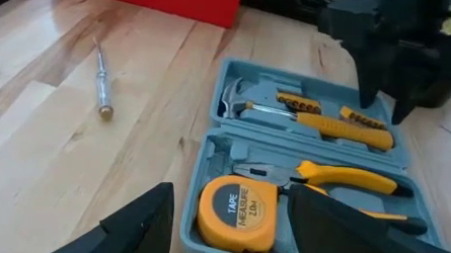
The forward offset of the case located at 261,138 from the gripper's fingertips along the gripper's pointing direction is 192 millimetres.
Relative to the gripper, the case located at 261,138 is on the right.
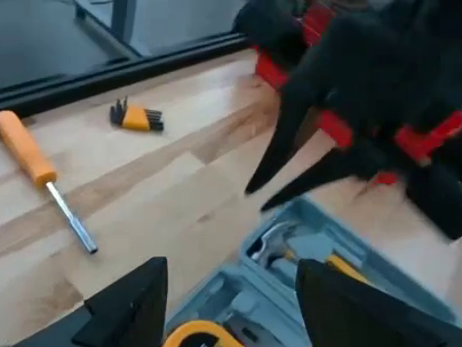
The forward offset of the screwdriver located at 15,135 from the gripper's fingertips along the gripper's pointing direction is 240 millimetres.
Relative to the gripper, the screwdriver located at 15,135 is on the left.
